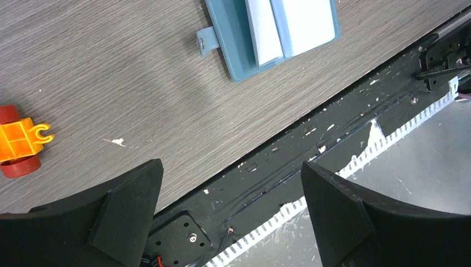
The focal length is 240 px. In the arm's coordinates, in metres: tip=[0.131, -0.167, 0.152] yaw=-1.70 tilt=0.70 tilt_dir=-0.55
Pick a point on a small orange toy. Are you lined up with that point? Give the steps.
Small orange toy: pixel (21, 139)
Spot straight below the gripper: (192, 121)
Error right in the image ≈ -0.155 m
Error up in the image ≈ -0.002 m
Image right, in the arm's axes = (cos(yaw), sin(yaw)) = (cos(-1.70), sin(-1.70)) = (-0.129, -0.992)
Image up, in the arm's axes = (-sin(yaw), cos(yaw)) = (0.992, -0.129)
Move = error right × image right + error up × image up = -0.155 × (-0.129, -0.992) + (-0.002) × (0.992, -0.129) = (0.018, 0.154) m
Goal = tip + move = (0.131, -0.167) + (0.018, 0.154) = (0.149, -0.013) m
Length of the move = √(0.018² + 0.154²) = 0.155 m
Lined up (within 0.02 m)? 0.155 ≥ 0.02, so no
